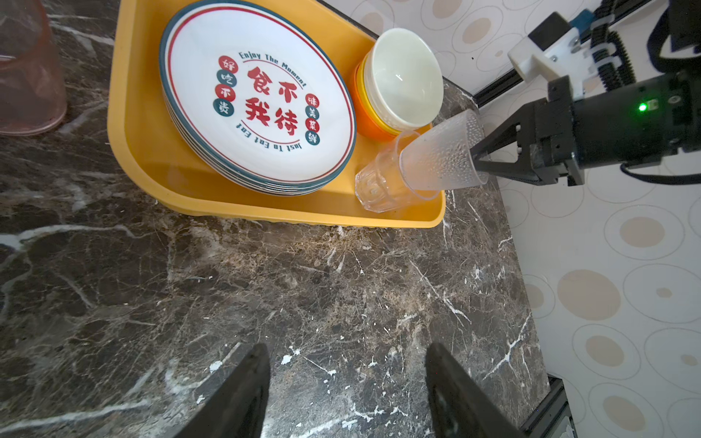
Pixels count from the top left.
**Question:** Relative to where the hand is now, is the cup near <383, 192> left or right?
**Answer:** Right.

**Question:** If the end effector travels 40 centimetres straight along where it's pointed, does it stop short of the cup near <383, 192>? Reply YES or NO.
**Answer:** NO.

